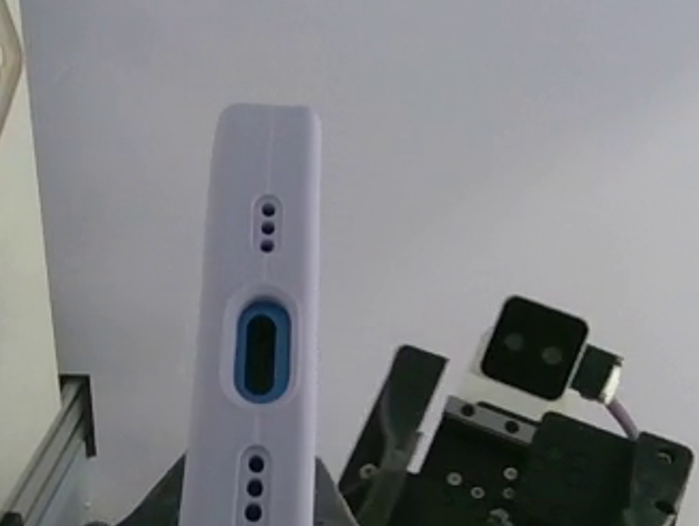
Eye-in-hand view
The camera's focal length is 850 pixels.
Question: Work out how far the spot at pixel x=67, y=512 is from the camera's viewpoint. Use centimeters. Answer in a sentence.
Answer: The spot at pixel x=67, y=512 appears at a camera distance of 76.9 cm.

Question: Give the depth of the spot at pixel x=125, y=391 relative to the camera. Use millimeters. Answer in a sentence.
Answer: The spot at pixel x=125, y=391 has a depth from the camera of 822 mm.

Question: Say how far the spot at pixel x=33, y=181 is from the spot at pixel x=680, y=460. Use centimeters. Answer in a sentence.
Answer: Measured point to point, the spot at pixel x=33, y=181 and the spot at pixel x=680, y=460 are 53.5 cm apart.

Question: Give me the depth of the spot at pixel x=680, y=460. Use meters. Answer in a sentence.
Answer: The distance between the lens and the spot at pixel x=680, y=460 is 0.340 m.

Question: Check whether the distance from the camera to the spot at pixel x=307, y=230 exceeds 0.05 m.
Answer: Yes

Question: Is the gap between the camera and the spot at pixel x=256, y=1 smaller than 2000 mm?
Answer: Yes

